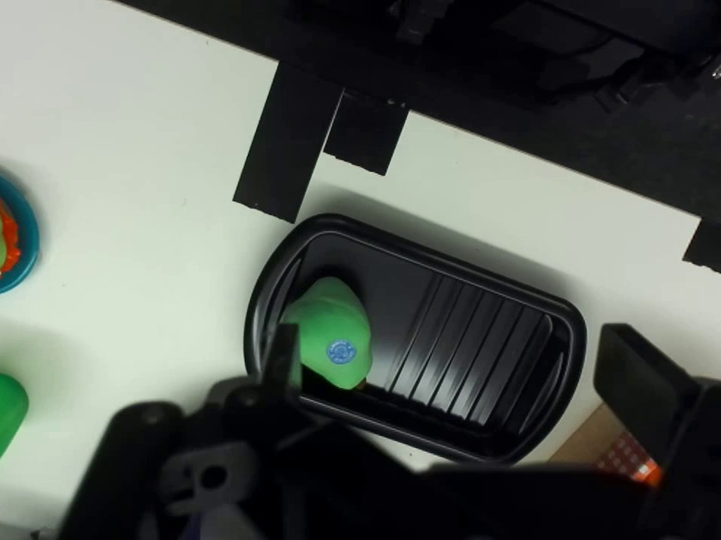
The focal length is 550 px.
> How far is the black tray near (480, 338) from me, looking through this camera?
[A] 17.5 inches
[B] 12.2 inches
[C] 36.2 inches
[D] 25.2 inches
[A] 17.5 inches
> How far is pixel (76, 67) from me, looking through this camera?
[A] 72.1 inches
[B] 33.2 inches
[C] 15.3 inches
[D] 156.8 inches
[C] 15.3 inches
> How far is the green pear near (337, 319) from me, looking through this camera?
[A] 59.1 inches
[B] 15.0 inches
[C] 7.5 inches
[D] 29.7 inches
[B] 15.0 inches
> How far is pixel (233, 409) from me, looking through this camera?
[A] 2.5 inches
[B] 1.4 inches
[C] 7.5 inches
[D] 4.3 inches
[D] 4.3 inches
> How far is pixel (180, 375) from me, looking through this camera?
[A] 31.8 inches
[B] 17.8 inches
[B] 17.8 inches
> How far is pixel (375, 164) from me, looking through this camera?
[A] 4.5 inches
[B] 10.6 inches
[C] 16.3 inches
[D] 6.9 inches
[C] 16.3 inches
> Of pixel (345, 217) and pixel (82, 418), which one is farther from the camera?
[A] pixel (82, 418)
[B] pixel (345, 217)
[A] pixel (82, 418)
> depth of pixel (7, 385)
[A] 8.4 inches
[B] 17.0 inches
[B] 17.0 inches
